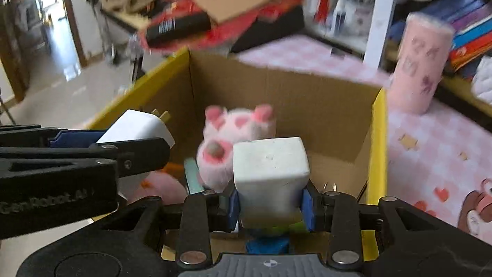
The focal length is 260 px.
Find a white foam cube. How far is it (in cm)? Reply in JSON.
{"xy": [269, 178], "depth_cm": 11.4}
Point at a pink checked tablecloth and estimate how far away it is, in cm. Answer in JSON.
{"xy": [435, 140], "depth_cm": 36.9}
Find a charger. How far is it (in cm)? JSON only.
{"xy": [136, 127], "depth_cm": 14.1}
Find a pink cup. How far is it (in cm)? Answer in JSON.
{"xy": [419, 63], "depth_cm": 36.6}
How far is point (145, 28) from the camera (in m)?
0.647
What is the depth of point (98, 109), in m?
1.572
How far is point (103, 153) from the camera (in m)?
0.093
